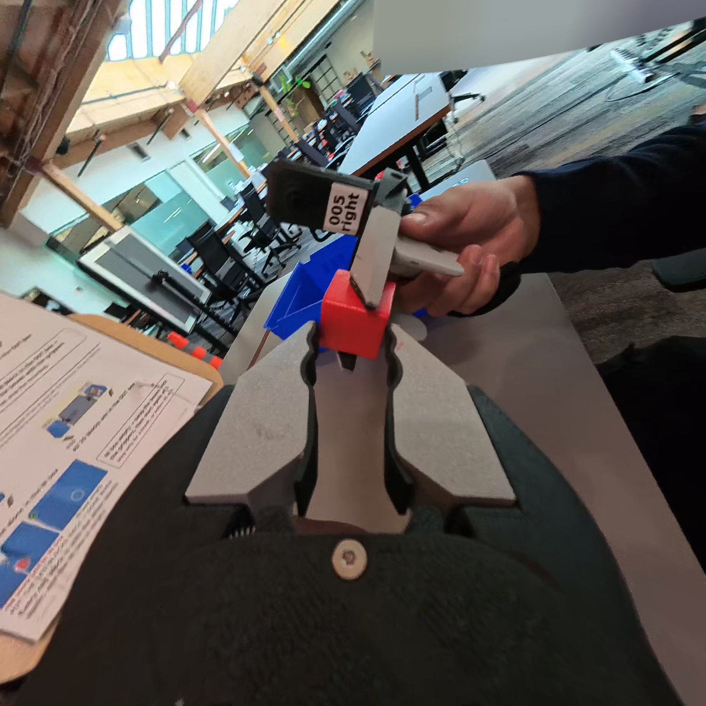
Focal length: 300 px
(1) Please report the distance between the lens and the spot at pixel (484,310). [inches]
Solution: Roughly 8.9 in.
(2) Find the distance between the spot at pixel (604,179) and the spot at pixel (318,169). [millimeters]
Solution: Roughly 220 mm.
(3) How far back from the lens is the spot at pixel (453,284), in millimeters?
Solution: Roughly 202 mm.
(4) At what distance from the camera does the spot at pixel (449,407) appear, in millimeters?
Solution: Roughly 86 mm.
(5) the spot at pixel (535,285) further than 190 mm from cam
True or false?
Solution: True.
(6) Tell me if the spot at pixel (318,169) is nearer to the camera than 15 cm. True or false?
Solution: False.
